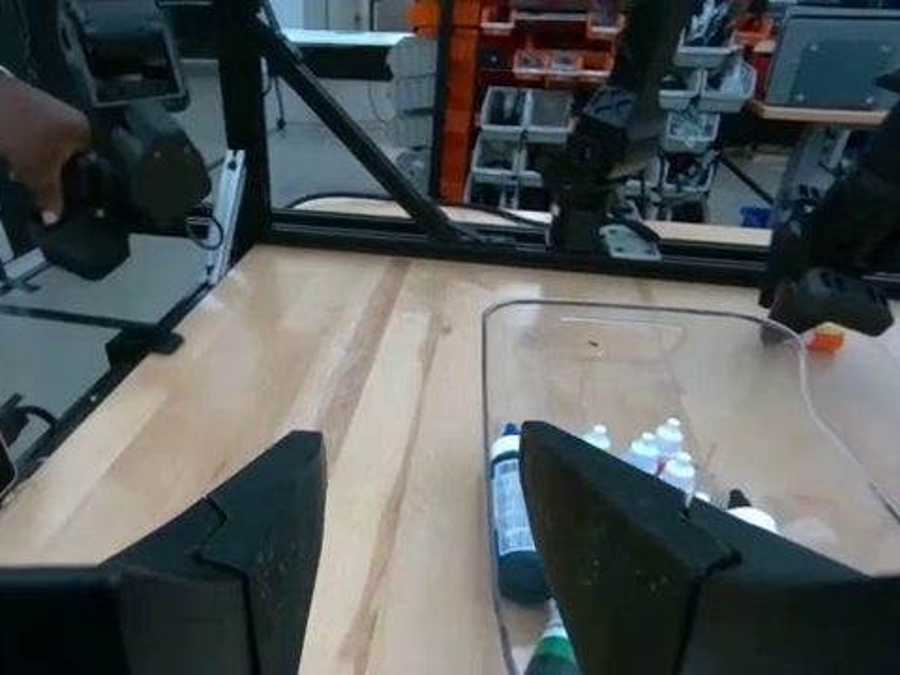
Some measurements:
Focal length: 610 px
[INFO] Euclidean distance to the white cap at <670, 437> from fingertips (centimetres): 28.1
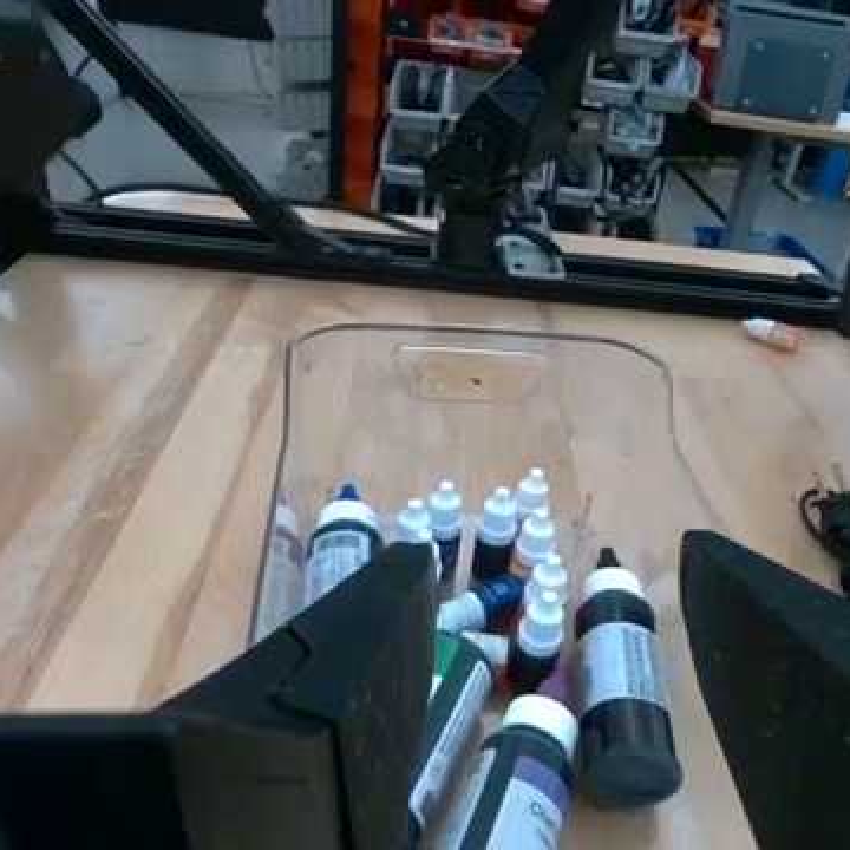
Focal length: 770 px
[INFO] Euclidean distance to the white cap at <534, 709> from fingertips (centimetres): 17.0
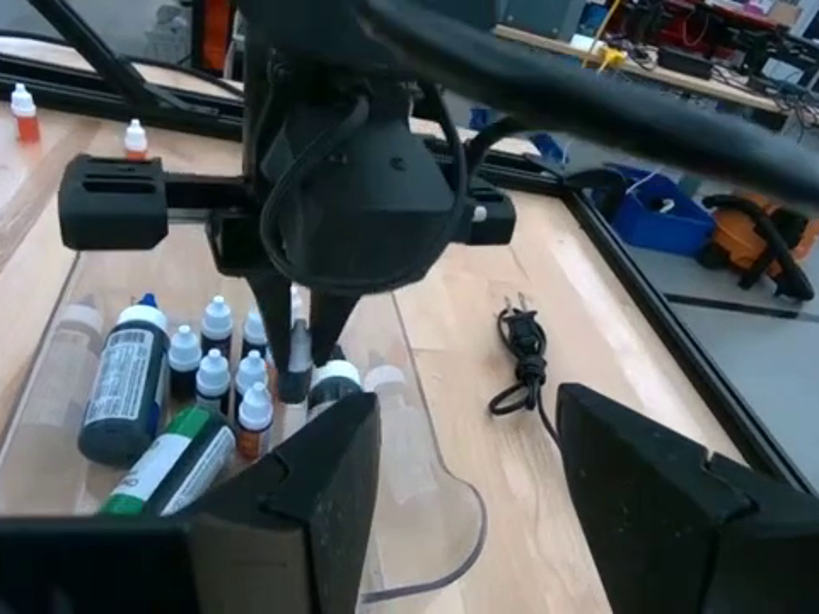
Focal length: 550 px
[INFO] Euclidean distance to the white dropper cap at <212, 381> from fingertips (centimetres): 23.2
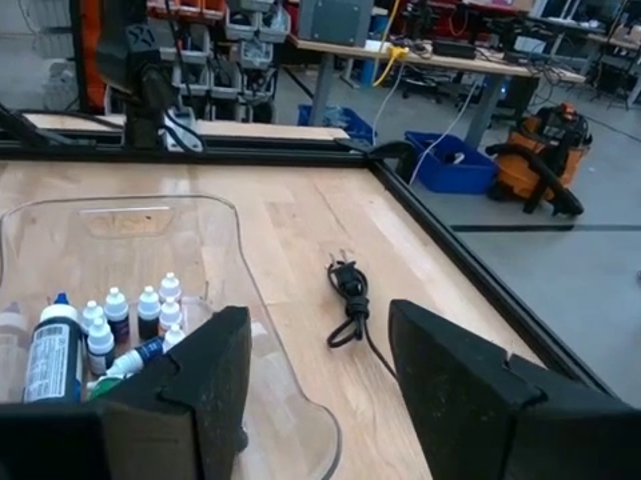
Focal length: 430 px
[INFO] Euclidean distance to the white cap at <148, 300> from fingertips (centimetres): 26.0
